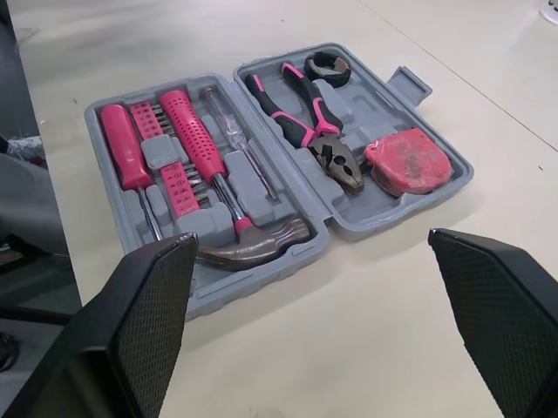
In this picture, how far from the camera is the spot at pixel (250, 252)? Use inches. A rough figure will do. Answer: Maybe 8 inches.
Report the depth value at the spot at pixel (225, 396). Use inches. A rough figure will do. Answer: Close to 7 inches.
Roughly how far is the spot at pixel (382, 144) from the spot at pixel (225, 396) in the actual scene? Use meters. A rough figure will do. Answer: ~0.20 meters
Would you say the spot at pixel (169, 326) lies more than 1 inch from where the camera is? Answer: yes
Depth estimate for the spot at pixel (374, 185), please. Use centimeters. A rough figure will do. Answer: Looks like 26 centimeters.
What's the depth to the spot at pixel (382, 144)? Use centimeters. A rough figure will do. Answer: 27 centimeters.
